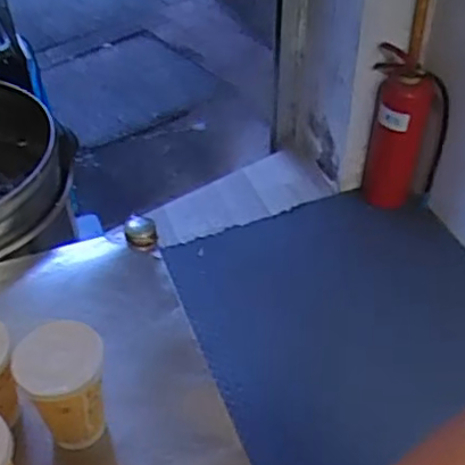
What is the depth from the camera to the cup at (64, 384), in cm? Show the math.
Opposite edges: (64, 319), (64, 448)
Physical span parallel to the image plane: about 11.4 cm
Apparent span = 448 - 319 = 129 px
Focal length: about 680 px
Distance from the camera = focal length * physical span / apparent span = 680 * 11.4 / 129 = 60.1 cm
